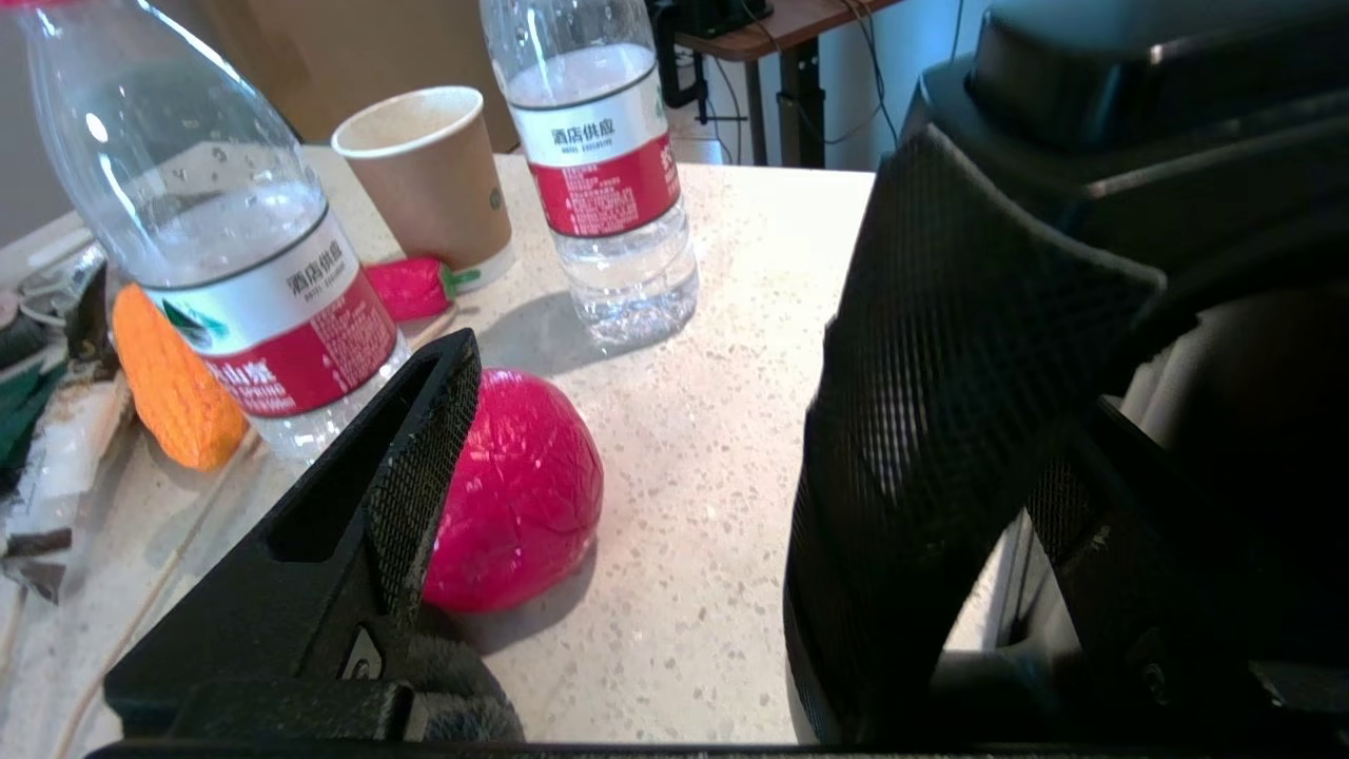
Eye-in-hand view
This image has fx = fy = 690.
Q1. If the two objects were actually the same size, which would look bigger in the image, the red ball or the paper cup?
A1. the red ball

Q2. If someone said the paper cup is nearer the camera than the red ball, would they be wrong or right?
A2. wrong

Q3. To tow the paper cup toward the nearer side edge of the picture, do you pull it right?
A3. no

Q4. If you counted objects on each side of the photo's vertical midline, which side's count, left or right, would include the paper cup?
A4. left

